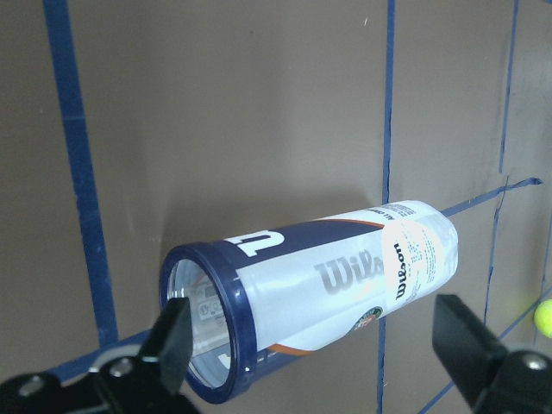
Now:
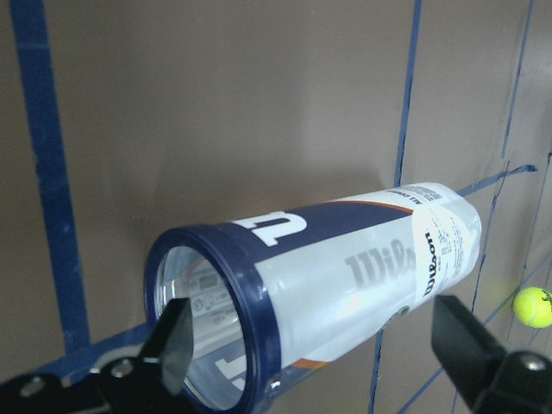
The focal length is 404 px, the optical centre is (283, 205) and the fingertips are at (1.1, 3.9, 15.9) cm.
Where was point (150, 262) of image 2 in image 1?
[163, 274]
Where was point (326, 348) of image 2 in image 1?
[299, 337]
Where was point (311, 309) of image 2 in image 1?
[282, 306]
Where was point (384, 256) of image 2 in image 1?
[351, 263]
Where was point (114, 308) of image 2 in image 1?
[136, 311]
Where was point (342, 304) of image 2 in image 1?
[311, 303]
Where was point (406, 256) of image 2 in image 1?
[374, 263]
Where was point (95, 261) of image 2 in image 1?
[121, 274]
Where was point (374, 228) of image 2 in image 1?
[344, 241]
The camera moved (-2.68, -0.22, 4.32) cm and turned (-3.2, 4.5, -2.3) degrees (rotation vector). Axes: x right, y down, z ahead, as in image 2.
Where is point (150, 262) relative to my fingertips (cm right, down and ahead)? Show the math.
Same point in image 1: (163, 274)
Lens distortion: small
Corrected for the turn = (163, 274) rotated by (3.2, -4.5, 2.3) degrees = (126, 247)
Shift in x = 126 − 150 = -24 px
Pixels from centre = 126 − 283 = -157 px
Depth = (focal length × move right − pixels from centre × move ahead) ÷ shift = (404 × (-2.68) − (-157) × 4.32) ÷ (-24) = (-1082.72 − (-678.24)) ÷ (-24) = -404.48 ÷ (-24) = 16.9 cm
Right of the camera = (x − centre x) × depth ÷ focal length = (150 − 283) × 16.9 ÷ 404 = -5.6 cm
Down from the camera = (y − centre y) × depth ÷ focal length = (262 − 205) × 16.9 ÷ 404 = 2.4 cm
From the fingertips = (right, down, depth) − fingertips = (-5.6, 2.4, 16.9) − (1.1, 3.9, 15.9) = (-6.7, -1.5, 1.0) cm
Between the fingers? no
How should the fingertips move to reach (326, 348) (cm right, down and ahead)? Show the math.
Same point in image 1: (299, 337)
Lens distortion: small
Corrected for the turn = (299, 337) rotated by (3.2, -4.5, 2.3) degrees = (262, 312)
Shift in x = 262 − 326 = -64 px
Pixels from centre = 262 − 283 = -21 px
Depth = (focal length × move right − pixels from centre × move ahead) ÷ shift = (404 × (-2.68) − (-21) × 4.32) ÷ (-64) = (-1082.72 − (-90.72)) ÷ (-64) = -992 ÷ (-64) = 15.5 cm
Right of the camera = (x − centre x) × depth ÷ focal length = (326 − 283) × 15.5 ÷ 404 = 1.6 cm
Down from the camera = (y − centre y) × depth ÷ focal length = (348 − 205) × 15.5 ÷ 404 = 5.5 cm
From the fingertips = (right, down, depth) − fingertips = (1.6, 5.5, 15.5) − (1.1, 3.9, 15.9) = (0.5, 1.6, -0.4) cm
Between the fingers? maybe
